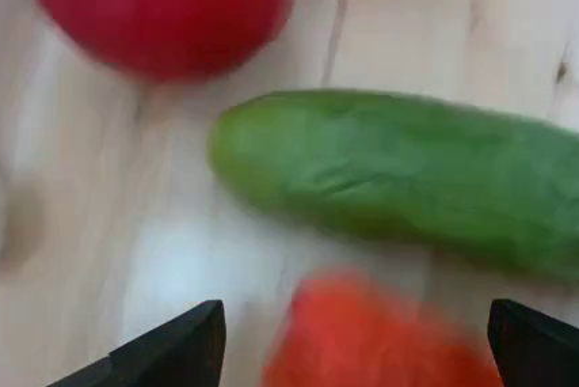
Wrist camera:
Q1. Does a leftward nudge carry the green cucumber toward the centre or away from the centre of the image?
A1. toward the centre

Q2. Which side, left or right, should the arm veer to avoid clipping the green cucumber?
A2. left

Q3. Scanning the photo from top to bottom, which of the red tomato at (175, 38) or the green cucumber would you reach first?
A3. the red tomato

